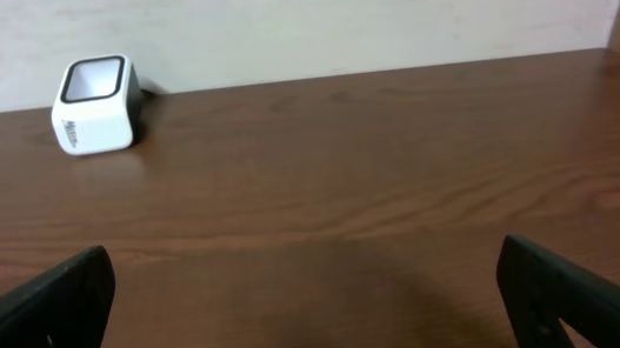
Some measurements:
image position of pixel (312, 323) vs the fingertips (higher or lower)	lower
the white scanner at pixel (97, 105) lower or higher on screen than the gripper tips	higher
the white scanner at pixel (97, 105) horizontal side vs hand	left
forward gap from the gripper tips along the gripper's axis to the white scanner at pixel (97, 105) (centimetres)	34.4
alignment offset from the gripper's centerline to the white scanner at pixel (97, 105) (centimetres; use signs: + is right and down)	[-23.6, 7.9]
